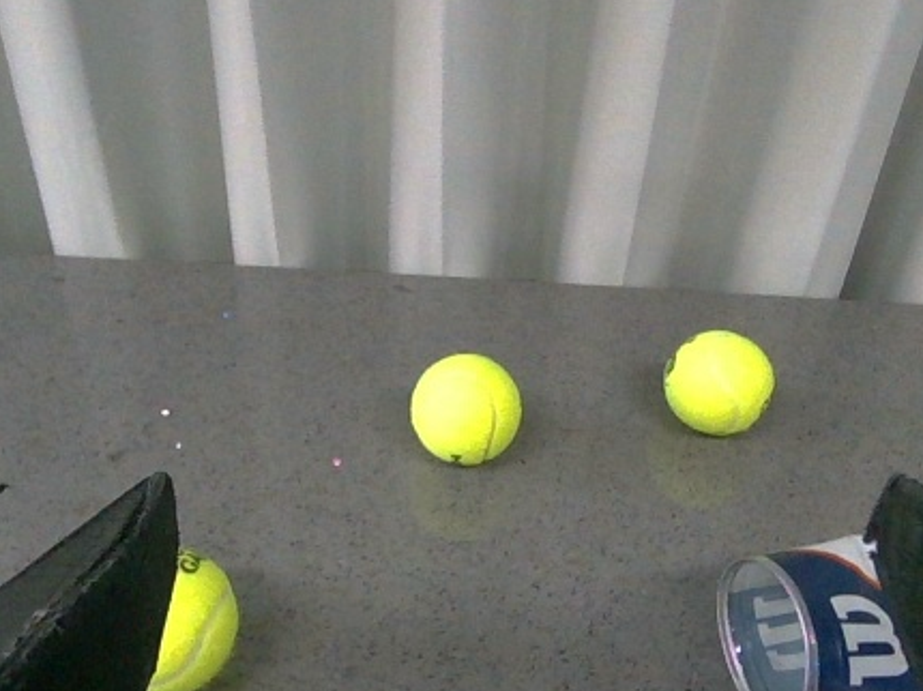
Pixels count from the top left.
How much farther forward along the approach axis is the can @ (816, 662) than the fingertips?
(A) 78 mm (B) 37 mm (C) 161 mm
C
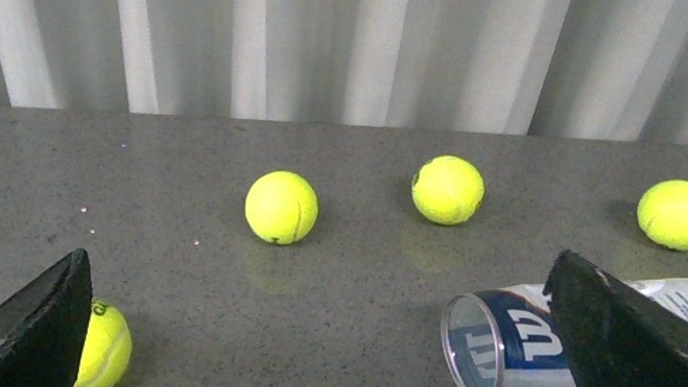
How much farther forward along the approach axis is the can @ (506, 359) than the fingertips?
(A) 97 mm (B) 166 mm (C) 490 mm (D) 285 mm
B
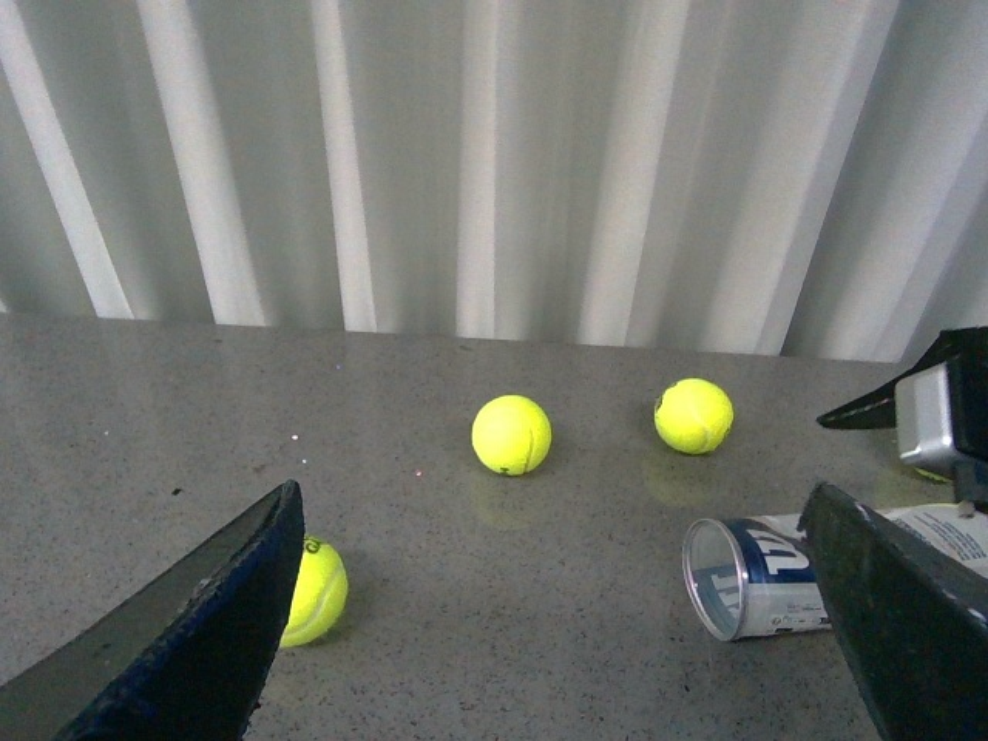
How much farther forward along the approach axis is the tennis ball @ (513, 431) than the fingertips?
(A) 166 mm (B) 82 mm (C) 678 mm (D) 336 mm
D
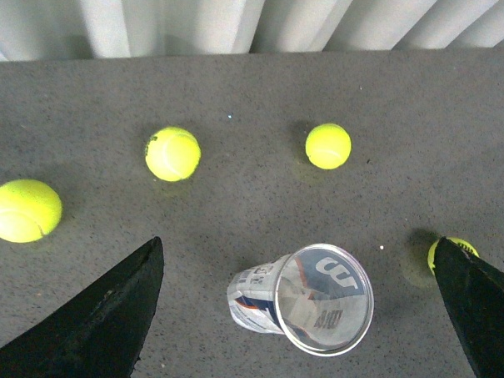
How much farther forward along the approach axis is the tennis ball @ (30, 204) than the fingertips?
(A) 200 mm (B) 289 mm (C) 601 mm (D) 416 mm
A
